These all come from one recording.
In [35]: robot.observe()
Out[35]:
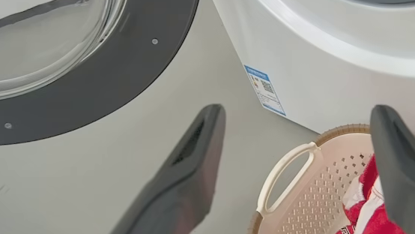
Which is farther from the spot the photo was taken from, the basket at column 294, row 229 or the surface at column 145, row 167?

the surface at column 145, row 167

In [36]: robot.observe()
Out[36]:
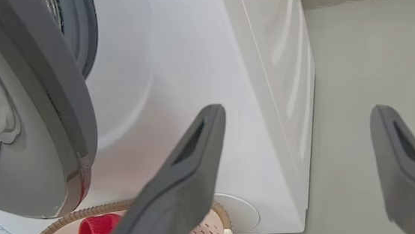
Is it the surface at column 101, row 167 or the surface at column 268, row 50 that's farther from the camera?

the surface at column 101, row 167

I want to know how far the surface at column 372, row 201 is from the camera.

549 millimetres

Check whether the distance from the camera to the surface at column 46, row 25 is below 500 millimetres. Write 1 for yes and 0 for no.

1

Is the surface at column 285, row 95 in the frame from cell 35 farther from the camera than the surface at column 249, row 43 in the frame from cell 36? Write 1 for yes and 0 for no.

1

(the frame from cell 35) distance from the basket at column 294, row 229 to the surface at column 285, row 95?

241 millimetres

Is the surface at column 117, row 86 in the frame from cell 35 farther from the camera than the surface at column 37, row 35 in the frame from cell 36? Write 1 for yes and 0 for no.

1

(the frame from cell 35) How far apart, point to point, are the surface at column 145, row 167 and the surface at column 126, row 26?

359 millimetres

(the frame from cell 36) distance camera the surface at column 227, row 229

464 millimetres

